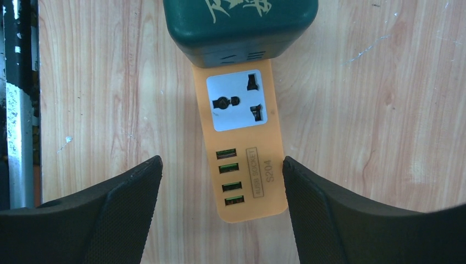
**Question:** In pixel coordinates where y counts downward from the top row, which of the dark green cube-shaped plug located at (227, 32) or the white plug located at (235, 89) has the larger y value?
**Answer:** The white plug.

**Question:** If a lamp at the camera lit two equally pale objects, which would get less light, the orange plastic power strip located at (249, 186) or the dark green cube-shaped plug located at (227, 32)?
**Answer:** The orange plastic power strip.

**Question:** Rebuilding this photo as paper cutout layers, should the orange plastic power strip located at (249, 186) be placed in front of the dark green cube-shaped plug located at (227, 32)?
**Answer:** No.

